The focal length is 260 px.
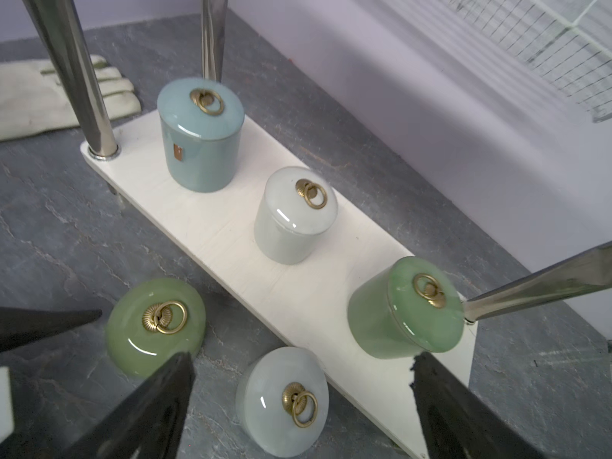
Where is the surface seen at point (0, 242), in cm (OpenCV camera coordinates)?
(-32.4, 1.3, 26.3)

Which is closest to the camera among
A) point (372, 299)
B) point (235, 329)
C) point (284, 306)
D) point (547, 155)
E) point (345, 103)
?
point (372, 299)

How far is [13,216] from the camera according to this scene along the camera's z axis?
0.910 ft

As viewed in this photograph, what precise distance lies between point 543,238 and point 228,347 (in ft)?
2.041

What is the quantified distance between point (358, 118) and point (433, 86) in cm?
16.6

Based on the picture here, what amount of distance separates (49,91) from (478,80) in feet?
2.216

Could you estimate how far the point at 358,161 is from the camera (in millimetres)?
537

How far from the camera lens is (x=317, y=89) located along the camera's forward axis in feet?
1.997

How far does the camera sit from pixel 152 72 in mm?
446

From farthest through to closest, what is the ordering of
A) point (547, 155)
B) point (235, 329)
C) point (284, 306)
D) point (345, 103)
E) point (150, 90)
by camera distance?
point (345, 103)
point (547, 155)
point (150, 90)
point (235, 329)
point (284, 306)

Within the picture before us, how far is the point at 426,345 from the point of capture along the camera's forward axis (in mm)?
217

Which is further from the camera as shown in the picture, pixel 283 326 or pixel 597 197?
pixel 597 197

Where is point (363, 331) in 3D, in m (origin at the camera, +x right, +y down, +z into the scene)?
(0.058, 0.098, 0.268)

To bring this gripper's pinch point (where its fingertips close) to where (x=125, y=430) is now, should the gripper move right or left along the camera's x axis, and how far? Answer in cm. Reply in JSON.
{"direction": "left", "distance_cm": 4.3}

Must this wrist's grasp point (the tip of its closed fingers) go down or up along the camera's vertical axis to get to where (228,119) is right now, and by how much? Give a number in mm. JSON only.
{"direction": "up", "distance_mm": 148}

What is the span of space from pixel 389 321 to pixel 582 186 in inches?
19.12

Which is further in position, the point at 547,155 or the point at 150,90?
the point at 547,155

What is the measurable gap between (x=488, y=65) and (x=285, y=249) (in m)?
0.466

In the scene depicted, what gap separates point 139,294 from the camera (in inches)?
8.55

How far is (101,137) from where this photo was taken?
0.848 ft

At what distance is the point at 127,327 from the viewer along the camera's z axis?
20.3 cm

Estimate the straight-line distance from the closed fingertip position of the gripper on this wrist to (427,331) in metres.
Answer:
0.162

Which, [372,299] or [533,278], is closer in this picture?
[372,299]

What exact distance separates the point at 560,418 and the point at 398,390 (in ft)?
1.159

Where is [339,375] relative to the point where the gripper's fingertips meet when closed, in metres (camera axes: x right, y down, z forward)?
(0.036, 0.089, 0.168)

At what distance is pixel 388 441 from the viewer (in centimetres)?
31.4

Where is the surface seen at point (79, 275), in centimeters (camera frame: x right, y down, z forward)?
(-24.8, 4.7, 27.6)
